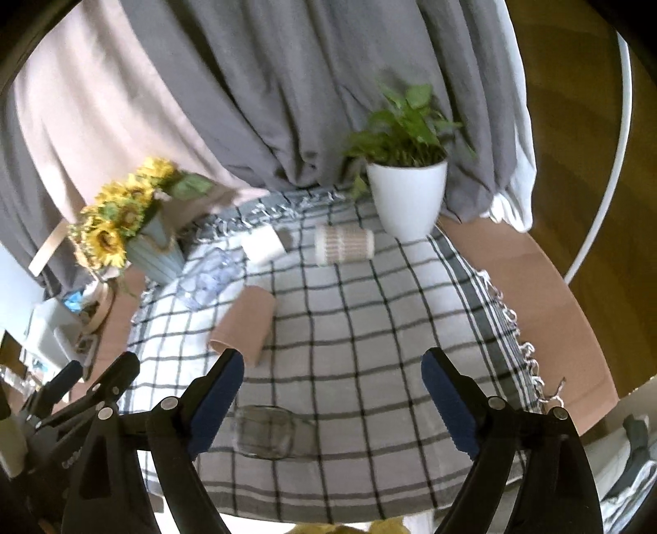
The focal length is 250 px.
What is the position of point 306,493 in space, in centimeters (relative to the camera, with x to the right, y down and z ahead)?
(-2.8, 24.1, 21.1)

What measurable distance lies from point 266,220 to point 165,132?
323 millimetres

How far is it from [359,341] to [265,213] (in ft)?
1.220

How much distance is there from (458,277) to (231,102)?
51.1cm

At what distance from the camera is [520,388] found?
232mm

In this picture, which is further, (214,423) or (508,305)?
(508,305)

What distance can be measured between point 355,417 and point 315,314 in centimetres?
16.5

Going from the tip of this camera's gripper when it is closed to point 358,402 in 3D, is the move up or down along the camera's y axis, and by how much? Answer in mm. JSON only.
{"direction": "down", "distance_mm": 110}

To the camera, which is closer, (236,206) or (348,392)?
(348,392)

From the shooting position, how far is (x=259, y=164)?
0.486m

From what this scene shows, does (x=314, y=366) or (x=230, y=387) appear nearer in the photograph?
(x=230, y=387)

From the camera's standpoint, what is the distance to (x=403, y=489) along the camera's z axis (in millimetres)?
197

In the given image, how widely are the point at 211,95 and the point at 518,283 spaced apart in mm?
638

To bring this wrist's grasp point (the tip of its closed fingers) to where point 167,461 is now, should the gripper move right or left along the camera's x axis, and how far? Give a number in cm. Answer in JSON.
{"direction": "left", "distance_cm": 4.5}

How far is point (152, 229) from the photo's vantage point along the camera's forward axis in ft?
1.319

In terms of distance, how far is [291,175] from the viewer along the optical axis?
52.8 centimetres

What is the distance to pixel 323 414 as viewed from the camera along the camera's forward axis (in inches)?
10.89

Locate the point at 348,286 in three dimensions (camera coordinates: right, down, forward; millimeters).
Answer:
(28, 9, 400)

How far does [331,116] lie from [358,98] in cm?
9.4

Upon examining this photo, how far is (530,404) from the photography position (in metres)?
0.214

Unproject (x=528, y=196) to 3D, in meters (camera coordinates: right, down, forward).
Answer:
(0.386, -0.166, 0.362)

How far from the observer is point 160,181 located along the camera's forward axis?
1.251ft

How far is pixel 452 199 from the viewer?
452 mm

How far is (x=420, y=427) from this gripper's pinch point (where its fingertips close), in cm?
20.0

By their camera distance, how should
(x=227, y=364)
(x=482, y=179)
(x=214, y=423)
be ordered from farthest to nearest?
1. (x=482, y=179)
2. (x=227, y=364)
3. (x=214, y=423)

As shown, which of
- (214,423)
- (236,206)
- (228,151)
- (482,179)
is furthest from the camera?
(236,206)

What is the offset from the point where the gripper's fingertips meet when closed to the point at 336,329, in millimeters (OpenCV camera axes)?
(6, 31, 225)
